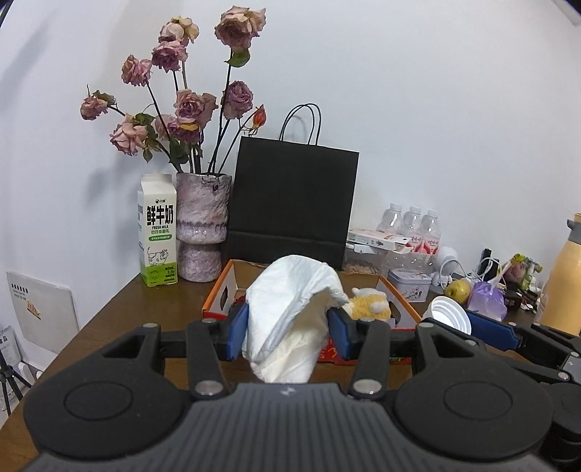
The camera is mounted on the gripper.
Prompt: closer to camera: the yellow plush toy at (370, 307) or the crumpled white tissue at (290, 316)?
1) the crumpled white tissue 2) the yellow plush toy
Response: 1)

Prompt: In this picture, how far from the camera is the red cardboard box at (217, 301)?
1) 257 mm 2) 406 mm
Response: 2)

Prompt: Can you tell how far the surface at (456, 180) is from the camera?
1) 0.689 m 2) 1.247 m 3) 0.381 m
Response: 1)

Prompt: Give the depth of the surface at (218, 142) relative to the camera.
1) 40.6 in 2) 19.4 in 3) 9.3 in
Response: 2)

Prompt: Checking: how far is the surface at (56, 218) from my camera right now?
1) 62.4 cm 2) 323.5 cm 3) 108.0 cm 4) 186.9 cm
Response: 1)

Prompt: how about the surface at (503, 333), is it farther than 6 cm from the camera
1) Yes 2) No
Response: 1)

